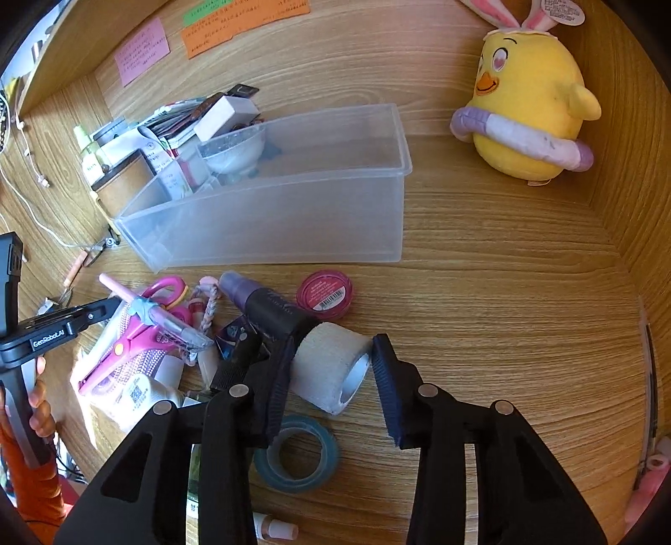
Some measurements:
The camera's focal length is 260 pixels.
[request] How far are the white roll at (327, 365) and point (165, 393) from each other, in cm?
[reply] 8.5 centimetres
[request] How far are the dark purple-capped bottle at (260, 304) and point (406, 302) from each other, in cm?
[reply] 8.7 centimetres
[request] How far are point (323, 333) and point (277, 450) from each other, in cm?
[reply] 6.7 centimetres
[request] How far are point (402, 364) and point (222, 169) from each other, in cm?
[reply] 33.1 centimetres
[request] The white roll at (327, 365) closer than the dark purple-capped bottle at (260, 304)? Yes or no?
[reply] yes
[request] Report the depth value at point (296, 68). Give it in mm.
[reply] 270 millimetres
